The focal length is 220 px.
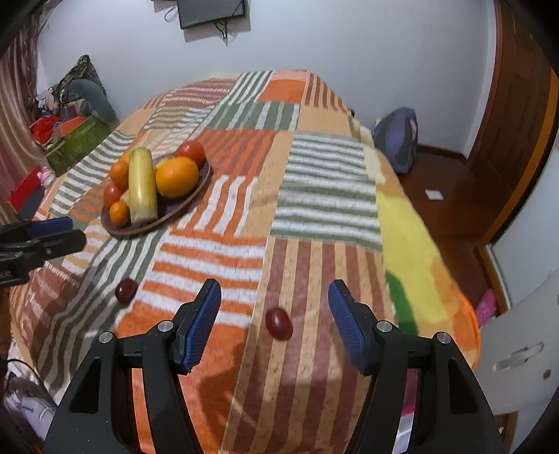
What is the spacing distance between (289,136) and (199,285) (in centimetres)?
30.5

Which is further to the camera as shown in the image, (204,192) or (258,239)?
(204,192)

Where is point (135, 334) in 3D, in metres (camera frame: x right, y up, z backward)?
(-0.120, -0.090, -0.144)

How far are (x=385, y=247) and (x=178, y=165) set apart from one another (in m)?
0.278

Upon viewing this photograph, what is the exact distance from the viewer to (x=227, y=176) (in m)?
0.302

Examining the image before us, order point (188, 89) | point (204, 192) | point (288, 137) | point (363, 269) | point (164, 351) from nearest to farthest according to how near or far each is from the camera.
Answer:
point (164, 351) → point (363, 269) → point (204, 192) → point (288, 137) → point (188, 89)

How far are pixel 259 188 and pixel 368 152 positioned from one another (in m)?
0.222

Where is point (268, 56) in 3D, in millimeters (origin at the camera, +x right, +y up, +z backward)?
(-32, 1070, -1001)

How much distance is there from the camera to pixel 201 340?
0.258ft

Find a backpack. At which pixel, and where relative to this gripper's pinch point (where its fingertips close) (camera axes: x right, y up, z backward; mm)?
(398, 140), offset (784, 609, -970)

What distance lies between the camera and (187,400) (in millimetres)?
115

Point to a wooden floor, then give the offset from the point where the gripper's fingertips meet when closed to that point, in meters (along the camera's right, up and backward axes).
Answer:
(451,196), offset (1.221, 0.280, -0.966)

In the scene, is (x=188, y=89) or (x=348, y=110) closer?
(x=348, y=110)

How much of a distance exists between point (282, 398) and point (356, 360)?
0.102 m

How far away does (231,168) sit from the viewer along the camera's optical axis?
31.5cm

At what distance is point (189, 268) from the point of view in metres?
0.206

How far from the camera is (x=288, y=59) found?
1013mm

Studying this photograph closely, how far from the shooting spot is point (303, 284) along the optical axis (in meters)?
0.189

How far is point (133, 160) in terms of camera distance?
235 mm
